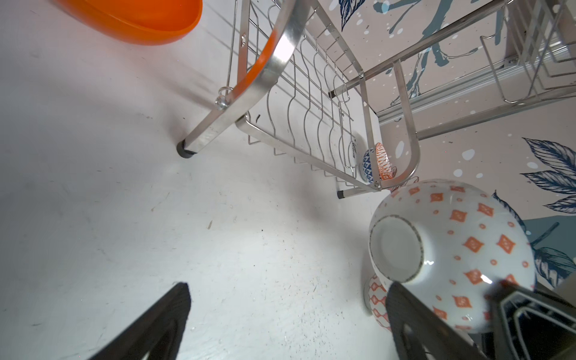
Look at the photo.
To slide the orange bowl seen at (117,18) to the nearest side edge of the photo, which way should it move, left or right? left
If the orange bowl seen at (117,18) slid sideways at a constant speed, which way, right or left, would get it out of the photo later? right
